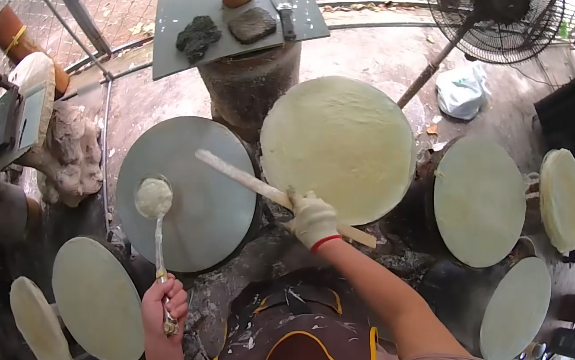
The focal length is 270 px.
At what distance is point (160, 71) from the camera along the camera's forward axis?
0.581 metres

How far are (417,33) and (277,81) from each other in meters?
1.697

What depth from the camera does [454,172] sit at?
616 millimetres

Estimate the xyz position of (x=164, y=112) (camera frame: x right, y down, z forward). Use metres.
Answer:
(-0.798, -0.407, 1.531)

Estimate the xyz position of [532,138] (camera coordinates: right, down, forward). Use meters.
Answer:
(2.163, -0.309, 1.578)

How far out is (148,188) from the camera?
50.5 cm

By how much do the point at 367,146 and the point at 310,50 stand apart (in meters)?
1.270

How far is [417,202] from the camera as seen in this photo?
0.717 m

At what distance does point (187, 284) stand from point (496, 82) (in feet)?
8.640

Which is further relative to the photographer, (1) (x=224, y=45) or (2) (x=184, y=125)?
(2) (x=184, y=125)

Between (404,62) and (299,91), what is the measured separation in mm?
1386

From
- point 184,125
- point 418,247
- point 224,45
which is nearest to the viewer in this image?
point 224,45

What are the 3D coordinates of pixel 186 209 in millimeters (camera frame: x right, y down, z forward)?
(-246, 75, 610)

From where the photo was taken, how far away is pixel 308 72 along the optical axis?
5.359 feet

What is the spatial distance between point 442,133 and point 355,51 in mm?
837

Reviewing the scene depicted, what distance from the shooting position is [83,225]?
4.063 ft

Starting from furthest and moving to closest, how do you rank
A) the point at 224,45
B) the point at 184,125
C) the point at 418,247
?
the point at 418,247 → the point at 184,125 → the point at 224,45

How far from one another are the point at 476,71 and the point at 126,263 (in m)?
2.098

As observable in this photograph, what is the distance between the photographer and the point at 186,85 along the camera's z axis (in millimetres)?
1573

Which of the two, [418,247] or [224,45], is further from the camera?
[418,247]

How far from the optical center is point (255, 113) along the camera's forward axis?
3.006 feet

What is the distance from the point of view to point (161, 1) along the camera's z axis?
2.072ft
